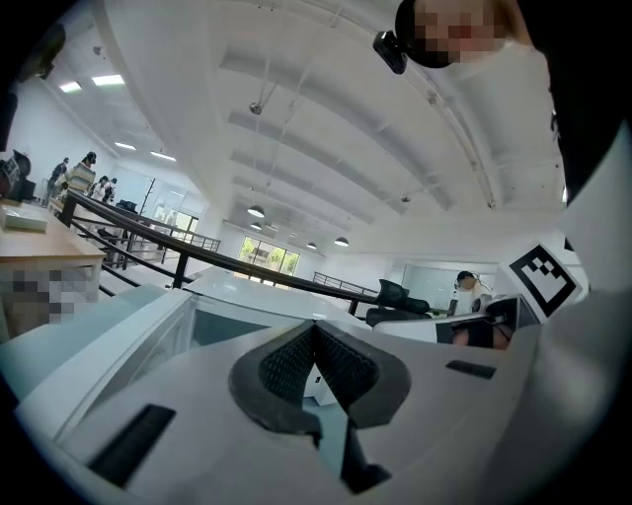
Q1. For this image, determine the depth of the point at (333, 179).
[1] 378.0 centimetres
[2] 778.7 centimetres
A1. [1]

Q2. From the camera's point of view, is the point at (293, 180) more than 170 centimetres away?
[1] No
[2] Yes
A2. [2]

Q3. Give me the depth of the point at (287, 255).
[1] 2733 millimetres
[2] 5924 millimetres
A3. [2]

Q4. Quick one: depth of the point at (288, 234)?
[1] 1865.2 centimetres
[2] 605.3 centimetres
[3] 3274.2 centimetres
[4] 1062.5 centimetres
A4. [2]

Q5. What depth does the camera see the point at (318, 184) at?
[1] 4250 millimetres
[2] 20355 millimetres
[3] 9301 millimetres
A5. [1]

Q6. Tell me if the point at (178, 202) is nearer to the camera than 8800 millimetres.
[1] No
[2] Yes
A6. [2]

